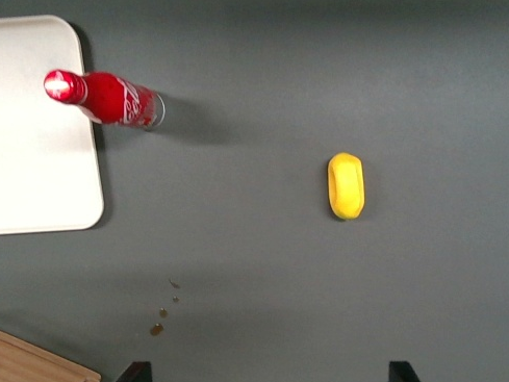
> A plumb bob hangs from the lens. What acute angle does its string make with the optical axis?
7 degrees
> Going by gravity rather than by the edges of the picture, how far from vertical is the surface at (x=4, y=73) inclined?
89 degrees
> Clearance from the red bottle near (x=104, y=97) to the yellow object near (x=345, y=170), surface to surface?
212 mm
